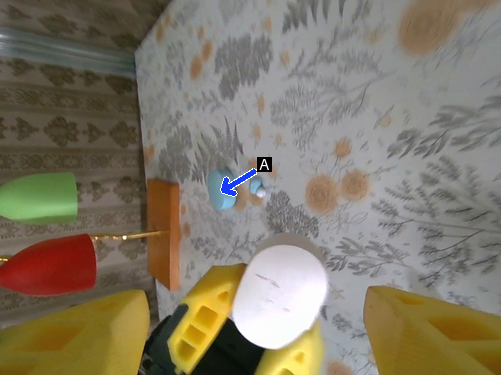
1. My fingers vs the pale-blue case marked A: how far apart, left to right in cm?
About 3.9 cm to the left.
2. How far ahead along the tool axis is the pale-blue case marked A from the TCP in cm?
Something like 31.1 cm.
